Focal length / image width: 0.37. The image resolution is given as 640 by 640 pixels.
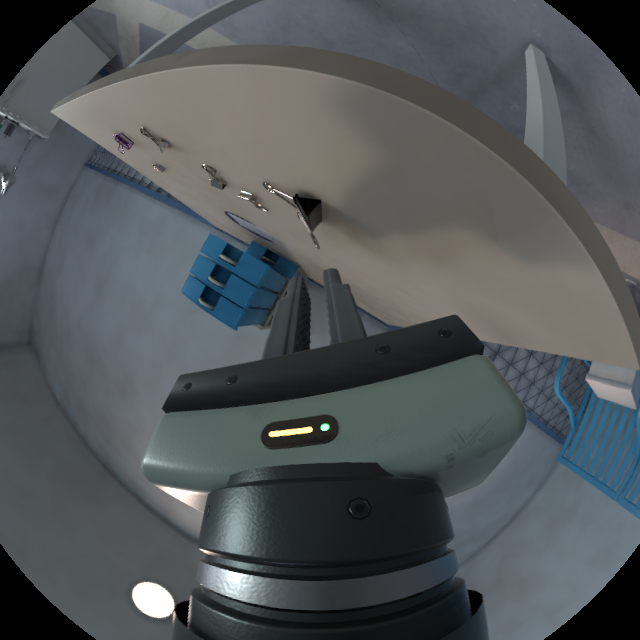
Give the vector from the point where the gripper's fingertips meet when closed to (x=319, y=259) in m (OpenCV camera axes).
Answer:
(0.002, -0.080, 0.222)

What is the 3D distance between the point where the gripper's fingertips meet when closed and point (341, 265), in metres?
0.18

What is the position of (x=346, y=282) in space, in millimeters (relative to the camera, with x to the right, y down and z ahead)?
(55, -78, 483)

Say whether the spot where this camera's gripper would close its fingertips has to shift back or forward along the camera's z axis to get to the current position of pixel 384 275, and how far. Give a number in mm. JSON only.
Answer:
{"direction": "forward", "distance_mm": 86}

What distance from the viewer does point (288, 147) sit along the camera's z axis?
0.11 metres

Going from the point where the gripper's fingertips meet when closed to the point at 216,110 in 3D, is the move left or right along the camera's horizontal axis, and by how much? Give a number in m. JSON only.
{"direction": "left", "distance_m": 0.059}

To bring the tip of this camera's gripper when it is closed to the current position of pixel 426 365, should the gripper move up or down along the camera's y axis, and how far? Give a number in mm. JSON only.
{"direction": "down", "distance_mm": 39}

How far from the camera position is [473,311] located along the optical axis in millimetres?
190

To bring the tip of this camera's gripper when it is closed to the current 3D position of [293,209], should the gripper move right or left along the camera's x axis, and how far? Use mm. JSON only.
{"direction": "left", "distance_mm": 24}

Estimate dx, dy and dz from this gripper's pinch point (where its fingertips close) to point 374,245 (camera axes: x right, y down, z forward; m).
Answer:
(0.051, -0.040, 0.014)

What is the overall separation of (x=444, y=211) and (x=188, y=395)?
136 millimetres

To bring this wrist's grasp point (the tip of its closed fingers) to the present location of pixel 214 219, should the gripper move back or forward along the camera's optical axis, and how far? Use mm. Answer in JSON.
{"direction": "forward", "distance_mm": 459}

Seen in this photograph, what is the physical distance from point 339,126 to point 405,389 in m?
0.10

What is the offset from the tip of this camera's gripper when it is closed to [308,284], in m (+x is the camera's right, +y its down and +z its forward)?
(-0.041, -0.107, 0.690)

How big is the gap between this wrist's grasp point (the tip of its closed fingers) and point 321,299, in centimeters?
69.0

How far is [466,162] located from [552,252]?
0.05 m

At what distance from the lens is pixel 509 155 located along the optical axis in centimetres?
4.6

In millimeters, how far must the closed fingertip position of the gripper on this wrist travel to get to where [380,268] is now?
103

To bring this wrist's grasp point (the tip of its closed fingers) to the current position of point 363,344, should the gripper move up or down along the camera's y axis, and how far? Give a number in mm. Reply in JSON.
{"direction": "down", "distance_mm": 34}

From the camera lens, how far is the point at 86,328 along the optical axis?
97.0cm
